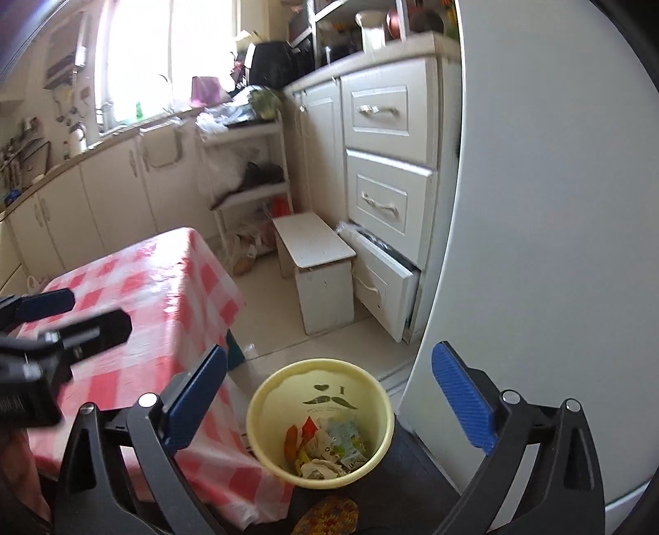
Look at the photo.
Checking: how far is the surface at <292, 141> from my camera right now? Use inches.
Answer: 39.6 inches.
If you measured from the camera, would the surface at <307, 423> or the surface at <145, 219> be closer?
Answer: The surface at <307, 423>.
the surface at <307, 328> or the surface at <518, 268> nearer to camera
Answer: The surface at <518, 268>.
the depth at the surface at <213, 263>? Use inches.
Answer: 21.2 inches.
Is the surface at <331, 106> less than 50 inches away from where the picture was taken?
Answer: Yes.
